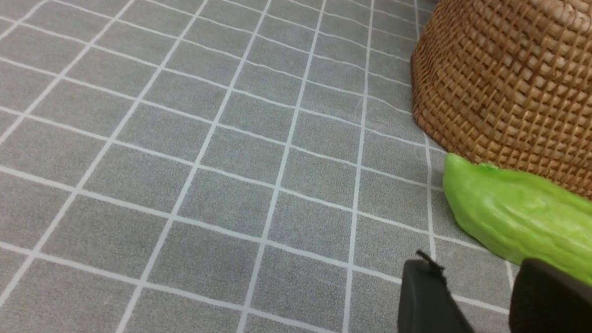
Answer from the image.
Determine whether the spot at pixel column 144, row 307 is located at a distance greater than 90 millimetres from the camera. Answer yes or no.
Yes.

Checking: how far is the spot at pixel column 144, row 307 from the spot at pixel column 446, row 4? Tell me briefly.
Estimated: 303 millimetres.

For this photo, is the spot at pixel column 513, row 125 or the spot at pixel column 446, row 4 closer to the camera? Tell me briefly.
the spot at pixel column 513, row 125

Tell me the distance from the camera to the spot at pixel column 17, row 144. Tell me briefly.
About 236 millimetres from the camera.

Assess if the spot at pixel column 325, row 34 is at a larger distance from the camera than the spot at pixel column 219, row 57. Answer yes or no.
Yes.

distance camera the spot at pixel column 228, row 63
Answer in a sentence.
It's 337 millimetres away.

